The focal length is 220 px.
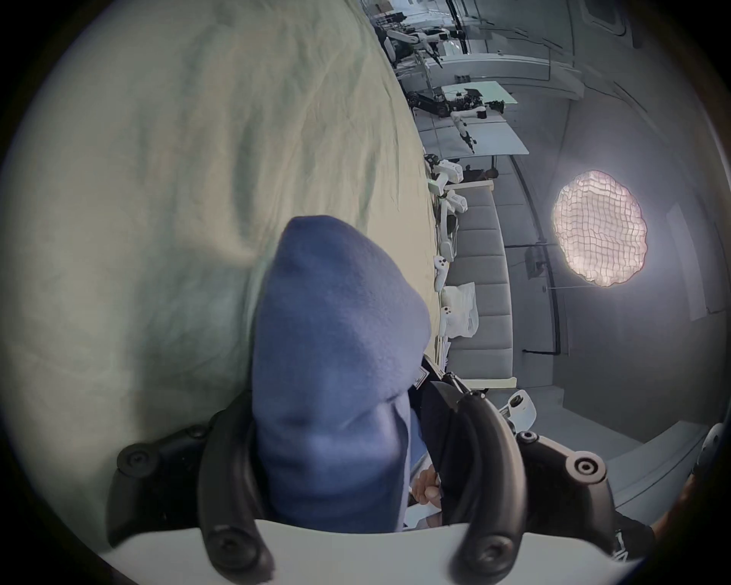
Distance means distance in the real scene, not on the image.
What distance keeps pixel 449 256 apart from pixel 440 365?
462 millimetres

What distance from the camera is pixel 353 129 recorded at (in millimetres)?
168

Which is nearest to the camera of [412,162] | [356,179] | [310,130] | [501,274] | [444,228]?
[310,130]

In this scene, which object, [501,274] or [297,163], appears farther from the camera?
[501,274]

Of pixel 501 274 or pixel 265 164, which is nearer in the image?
pixel 265 164

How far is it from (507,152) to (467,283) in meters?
2.374

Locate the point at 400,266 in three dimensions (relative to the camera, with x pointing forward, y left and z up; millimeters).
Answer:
(292, -47, 37)

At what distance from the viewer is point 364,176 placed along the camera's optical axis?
185 millimetres

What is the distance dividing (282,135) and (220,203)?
2.21 inches

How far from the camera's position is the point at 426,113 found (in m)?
2.865

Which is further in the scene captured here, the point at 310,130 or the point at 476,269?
the point at 476,269

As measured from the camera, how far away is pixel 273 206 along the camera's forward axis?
8.6 cm

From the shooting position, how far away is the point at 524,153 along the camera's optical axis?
73.98 inches

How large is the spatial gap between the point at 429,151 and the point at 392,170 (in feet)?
9.751

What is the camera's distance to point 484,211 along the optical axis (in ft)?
3.534

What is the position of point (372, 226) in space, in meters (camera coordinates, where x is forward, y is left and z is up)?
(0.199, -0.006, 0.063)

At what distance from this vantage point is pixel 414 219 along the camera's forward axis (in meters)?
0.420

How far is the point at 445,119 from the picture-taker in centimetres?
265.2

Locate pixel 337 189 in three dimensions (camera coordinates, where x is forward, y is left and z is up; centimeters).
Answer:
(13.9, 2.0, 7.3)

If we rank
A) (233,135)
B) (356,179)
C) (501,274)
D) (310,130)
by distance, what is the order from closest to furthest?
(233,135)
(310,130)
(356,179)
(501,274)

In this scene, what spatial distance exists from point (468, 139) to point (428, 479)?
9.983 feet

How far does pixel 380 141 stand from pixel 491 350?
3.303 feet

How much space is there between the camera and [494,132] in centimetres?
217.5
